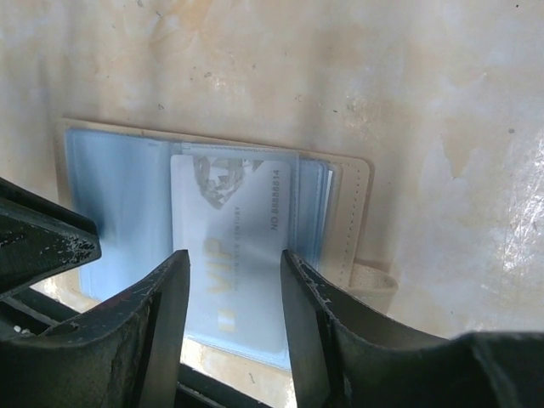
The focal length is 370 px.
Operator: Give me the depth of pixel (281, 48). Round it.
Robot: Somewhere near 14cm.
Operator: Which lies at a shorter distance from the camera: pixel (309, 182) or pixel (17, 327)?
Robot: Pixel (309, 182) is in front.
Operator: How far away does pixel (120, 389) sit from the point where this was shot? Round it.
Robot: Maybe 6cm.
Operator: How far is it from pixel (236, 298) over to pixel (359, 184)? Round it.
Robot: Around 7cm.
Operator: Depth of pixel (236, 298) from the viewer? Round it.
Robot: I'd say 17cm.
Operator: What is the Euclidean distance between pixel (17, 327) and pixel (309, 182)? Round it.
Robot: Close to 24cm.
